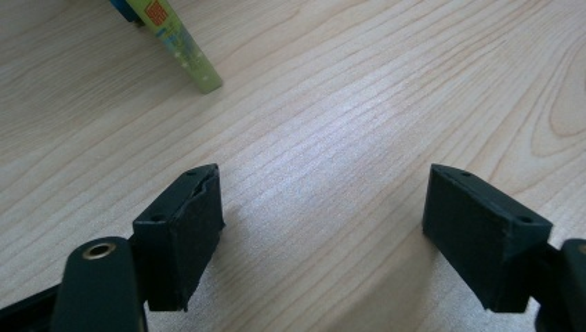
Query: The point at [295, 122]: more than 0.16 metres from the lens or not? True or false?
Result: false
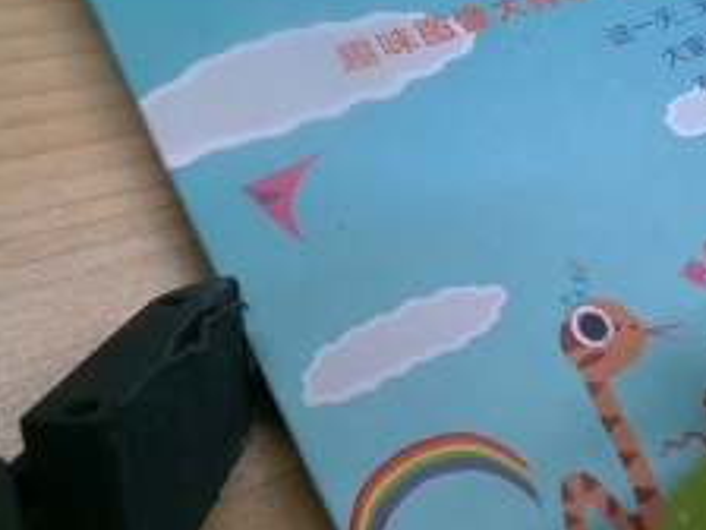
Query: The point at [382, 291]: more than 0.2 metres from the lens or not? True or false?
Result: false
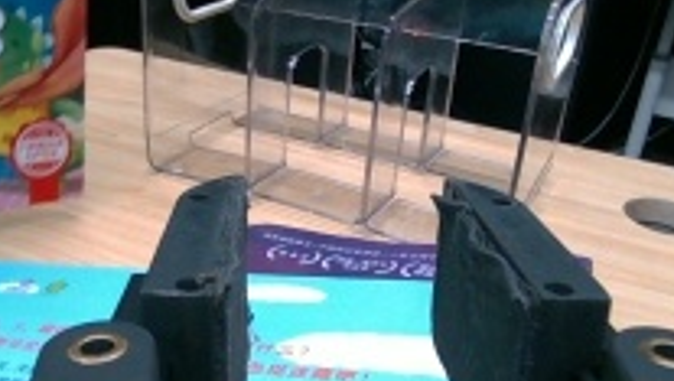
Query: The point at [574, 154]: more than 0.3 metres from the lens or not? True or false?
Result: true
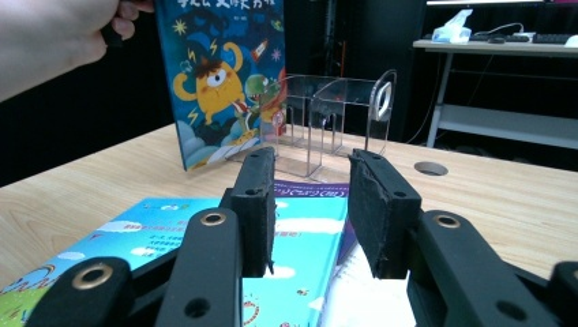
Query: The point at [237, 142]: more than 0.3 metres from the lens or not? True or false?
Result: true
